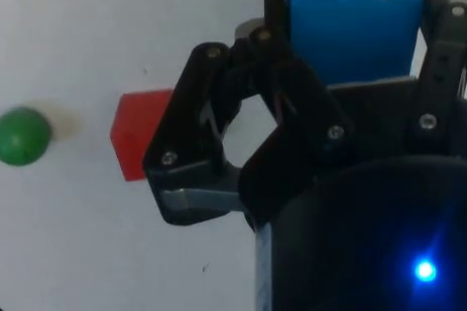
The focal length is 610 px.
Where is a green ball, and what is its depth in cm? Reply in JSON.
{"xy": [22, 133], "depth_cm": 47.1}
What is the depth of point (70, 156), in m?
0.531
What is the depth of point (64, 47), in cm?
46.4
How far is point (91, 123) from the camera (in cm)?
50.9
